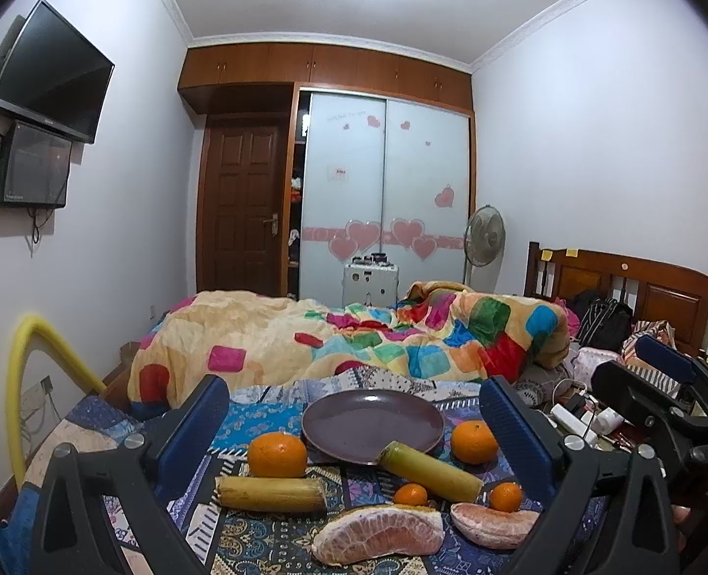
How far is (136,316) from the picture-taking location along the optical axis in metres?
1.61

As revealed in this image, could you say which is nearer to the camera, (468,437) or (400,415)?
(468,437)

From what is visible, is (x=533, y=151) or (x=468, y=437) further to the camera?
(x=533, y=151)

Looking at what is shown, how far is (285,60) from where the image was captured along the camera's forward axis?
74.27 inches

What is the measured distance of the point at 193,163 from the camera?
246.7cm

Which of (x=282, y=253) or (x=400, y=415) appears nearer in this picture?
(x=400, y=415)

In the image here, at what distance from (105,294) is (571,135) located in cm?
276.3

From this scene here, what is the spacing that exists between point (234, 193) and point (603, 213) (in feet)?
9.42

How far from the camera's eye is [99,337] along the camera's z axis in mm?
1148

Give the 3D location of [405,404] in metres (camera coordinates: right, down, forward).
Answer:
(0.080, 0.183, 0.441)

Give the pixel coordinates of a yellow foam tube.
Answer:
(15,379)

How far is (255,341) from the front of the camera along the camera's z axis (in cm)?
75.0

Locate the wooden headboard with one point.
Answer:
[646, 288]

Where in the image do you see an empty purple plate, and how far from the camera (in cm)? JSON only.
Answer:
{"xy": [373, 423], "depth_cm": 39.8}

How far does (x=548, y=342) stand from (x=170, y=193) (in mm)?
2666

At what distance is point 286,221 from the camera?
2139 mm

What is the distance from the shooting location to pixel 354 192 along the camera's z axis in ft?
7.30

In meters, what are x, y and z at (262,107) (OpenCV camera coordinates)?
(-0.858, -1.696, 2.387)

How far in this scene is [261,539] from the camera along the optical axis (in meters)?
0.19

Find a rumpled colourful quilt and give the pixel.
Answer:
(353, 338)

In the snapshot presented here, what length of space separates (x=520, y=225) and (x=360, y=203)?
3.916ft
